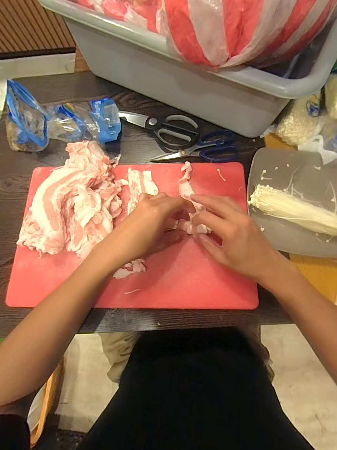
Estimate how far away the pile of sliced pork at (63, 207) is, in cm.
32.3
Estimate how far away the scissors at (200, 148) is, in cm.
37.1
